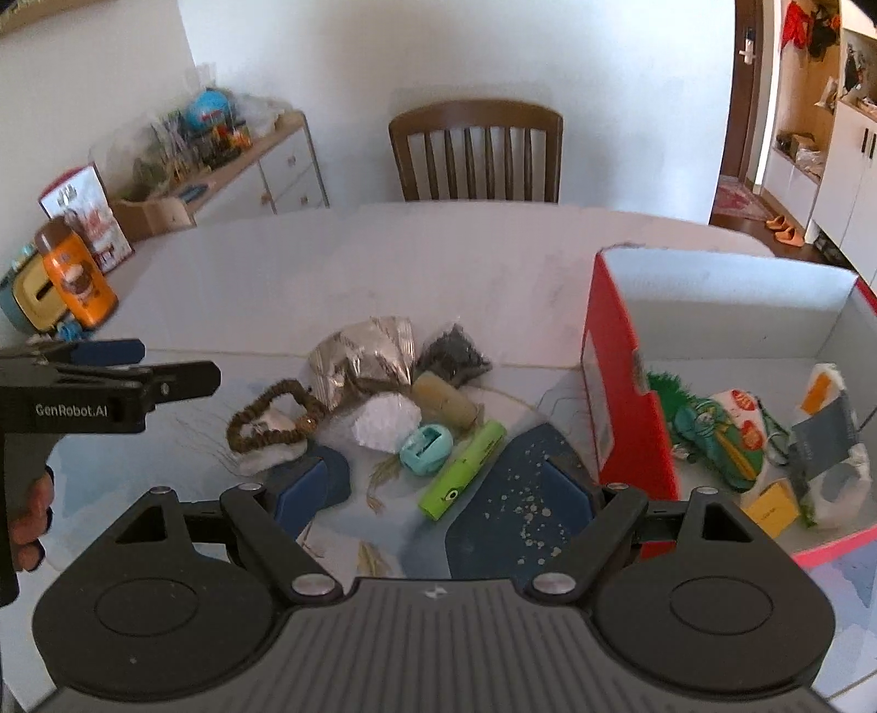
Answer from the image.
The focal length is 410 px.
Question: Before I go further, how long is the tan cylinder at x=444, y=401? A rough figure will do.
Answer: 6 centimetres.

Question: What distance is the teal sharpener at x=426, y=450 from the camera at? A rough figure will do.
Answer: 27 centimetres.

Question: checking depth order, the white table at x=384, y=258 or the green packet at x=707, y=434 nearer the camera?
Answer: The green packet.

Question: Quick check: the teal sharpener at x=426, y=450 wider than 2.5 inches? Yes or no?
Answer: No.

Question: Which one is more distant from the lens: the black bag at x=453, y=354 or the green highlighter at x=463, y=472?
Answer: The black bag.

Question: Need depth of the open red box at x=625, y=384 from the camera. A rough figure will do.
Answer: 21 centimetres.

